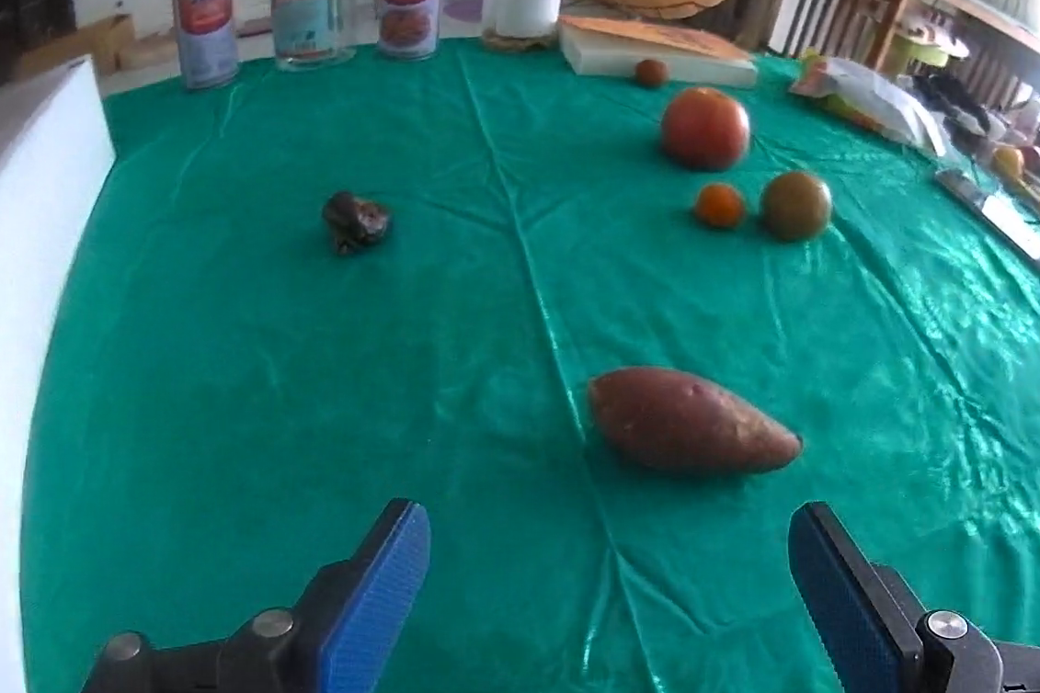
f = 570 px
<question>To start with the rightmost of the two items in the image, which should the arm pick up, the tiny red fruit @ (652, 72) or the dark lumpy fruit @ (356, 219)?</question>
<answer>the tiny red fruit</answer>
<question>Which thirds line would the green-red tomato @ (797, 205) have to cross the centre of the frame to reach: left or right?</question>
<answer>left</answer>
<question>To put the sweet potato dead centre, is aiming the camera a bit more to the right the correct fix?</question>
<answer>yes</answer>
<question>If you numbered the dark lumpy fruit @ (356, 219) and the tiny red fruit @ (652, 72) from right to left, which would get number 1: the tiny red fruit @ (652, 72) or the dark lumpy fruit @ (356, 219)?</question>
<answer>the tiny red fruit</answer>
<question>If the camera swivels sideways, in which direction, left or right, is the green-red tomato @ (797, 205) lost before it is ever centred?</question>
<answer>left</answer>
